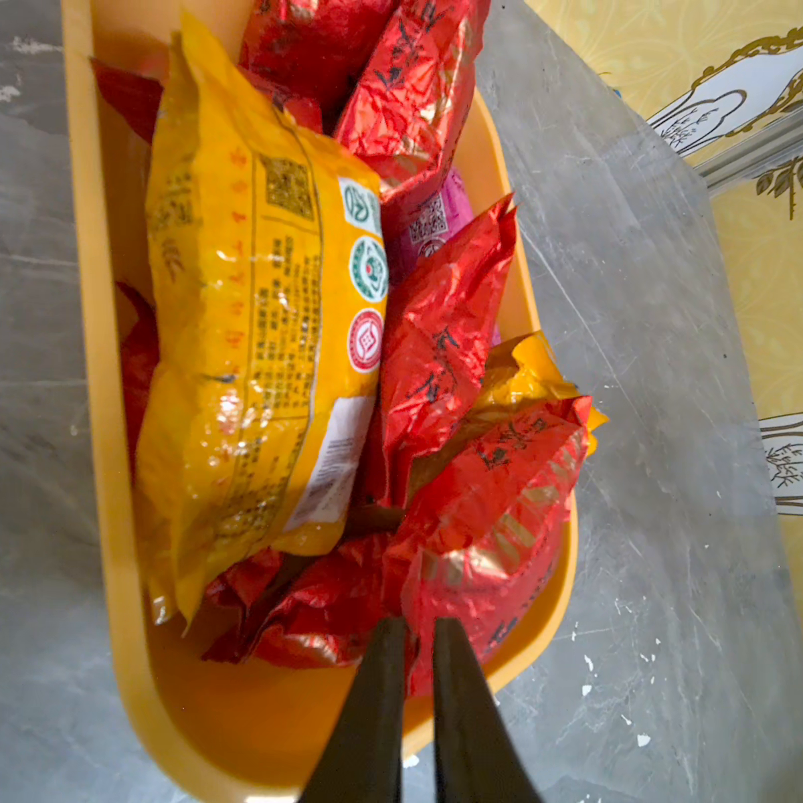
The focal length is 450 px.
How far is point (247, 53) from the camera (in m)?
0.162
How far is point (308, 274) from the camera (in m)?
0.097
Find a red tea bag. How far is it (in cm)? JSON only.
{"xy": [441, 310], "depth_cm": 13.0}
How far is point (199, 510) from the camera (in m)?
0.092
